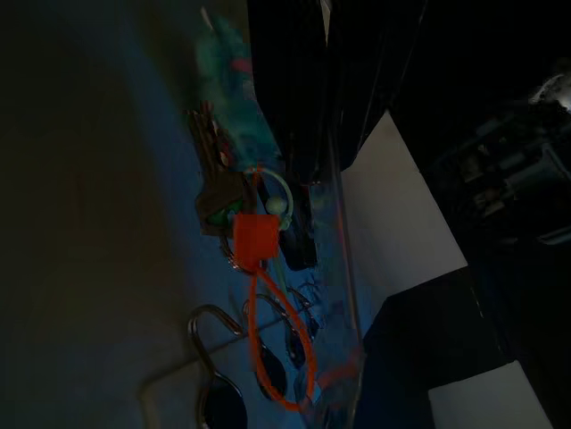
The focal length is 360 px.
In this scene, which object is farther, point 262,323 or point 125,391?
point 262,323

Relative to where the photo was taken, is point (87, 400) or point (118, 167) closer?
point (87, 400)

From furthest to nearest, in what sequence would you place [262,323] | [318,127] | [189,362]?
[262,323]
[189,362]
[318,127]

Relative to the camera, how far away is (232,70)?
0.18m

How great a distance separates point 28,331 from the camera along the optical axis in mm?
74

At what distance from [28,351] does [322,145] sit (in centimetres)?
7.8

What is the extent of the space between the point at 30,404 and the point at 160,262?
0.173 feet

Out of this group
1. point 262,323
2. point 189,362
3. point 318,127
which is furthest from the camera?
point 262,323

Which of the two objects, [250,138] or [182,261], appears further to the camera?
[250,138]

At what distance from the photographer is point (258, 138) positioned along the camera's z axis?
18.8 centimetres

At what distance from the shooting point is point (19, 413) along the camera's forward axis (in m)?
0.07

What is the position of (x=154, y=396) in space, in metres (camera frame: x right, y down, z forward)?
(-0.035, 0.047, 0.094)

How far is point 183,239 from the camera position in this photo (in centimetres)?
13.2

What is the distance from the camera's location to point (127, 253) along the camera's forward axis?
0.346 feet

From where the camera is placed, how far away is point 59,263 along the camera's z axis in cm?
8.6

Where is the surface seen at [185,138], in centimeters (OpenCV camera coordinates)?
(-4.6, -3.8, 16.3)

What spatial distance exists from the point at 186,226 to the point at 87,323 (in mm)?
57

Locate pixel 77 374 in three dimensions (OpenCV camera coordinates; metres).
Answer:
(-0.047, 0.035, 0.079)

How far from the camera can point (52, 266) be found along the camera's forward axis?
8.4 cm

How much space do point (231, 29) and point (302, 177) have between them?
136mm

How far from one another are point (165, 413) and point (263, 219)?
0.06 m

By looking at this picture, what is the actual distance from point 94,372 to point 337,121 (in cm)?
8.1

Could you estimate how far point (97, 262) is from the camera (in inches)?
3.76
